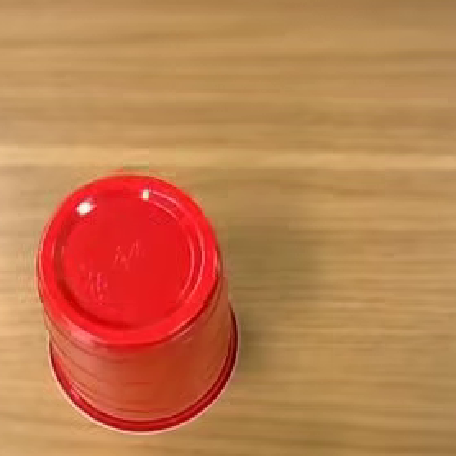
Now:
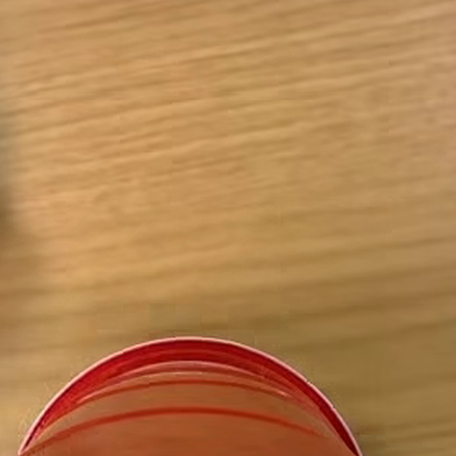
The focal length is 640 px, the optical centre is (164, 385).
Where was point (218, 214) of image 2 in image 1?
[359, 375]
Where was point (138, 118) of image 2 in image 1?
[318, 307]
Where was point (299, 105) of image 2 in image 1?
[418, 319]
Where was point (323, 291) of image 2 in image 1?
[417, 436]
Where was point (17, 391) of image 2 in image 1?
out of view
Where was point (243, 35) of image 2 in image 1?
[390, 269]
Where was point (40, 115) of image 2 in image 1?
[257, 292]
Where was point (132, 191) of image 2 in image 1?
[307, 350]
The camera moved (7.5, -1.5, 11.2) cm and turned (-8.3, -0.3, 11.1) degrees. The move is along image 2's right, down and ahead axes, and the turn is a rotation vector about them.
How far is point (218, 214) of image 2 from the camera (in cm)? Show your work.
Same point in image 1: (359, 375)
Lens distortion: small
Corrected for the turn = (359, 375) rotated by (8.3, 0.3, -11.1) degrees = (351, 243)
Parallax in x = 351 - 218 = 133 px
Pixels from centre = 351 - 164 = 187 px
Depth = (focal length · move right - pixels from centre · move ahead) / parallax = (640 · 7.5 - 187 · 11.2) / 133 = (4800 - 2094.4) / 133 = 2705.6 / 133 = 20.3 cm
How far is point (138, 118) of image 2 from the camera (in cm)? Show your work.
Same point in image 1: (318, 307)
Lens distortion: small
Corrected for the turn = (318, 307) rotated by (8.3, 0.3, -11.1) degrees = (299, 181)
Parallax in x = 299 - 138 = 161 px
Pixels from centre = 299 - 164 = 135 px
Depth = (focal length · move right - pixels from centre · move ahead) / parallax = (640 · 7.5 - 135 · 11.2) / 161 = (4800 - 1512) / 161 = 3288 / 161 = 20.4 cm
